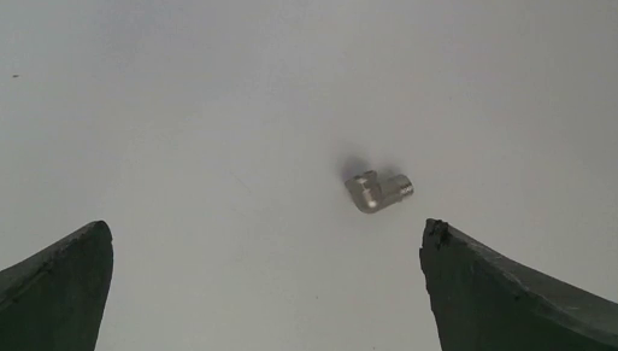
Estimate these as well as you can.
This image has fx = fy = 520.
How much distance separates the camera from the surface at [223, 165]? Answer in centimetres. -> 37.9 cm
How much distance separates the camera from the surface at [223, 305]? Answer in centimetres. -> 35.9 cm
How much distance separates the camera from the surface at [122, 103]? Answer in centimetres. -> 36.6 cm
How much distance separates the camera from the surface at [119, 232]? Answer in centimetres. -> 34.8 cm
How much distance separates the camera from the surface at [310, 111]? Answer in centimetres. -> 41.0 cm
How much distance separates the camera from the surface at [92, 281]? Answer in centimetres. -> 12.7 cm
